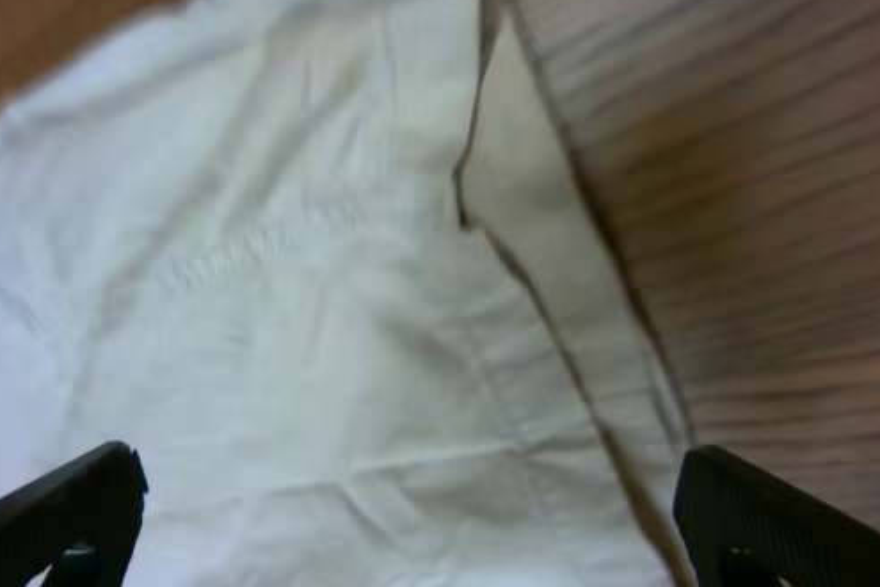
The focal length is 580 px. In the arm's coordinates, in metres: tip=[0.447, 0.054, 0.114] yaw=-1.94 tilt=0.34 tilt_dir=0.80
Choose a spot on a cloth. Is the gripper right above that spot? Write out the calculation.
Cloth: at (184, 274)
Spot straight below the gripper: (516, 268)
Gap right in the picture ≈ -0.146 m
Gap up in the picture ≈ -0.019 m
Picture right, in the arm's axes = (cos(yaw), sin(yaw)) = (cos(-1.94), sin(-1.94)) = (-0.361, -0.933)
Picture up, in the arm's axes = (-sin(yaw), cos(yaw)) = (0.933, -0.361)
Move = gap right × picture right + gap up × picture up = -0.146 × (-0.361, -0.933) + (-0.019) × (0.933, -0.361) = (0.035, 0.143) m
Goal = tip + move = (0.447, 0.054) + (0.035, 0.143) = (0.482, 0.197) m
Distance to move = √(0.035² + 0.143²) = 0.147 m
Lined up (within 0.02 m)? 0.147 ≥ 0.02, so no
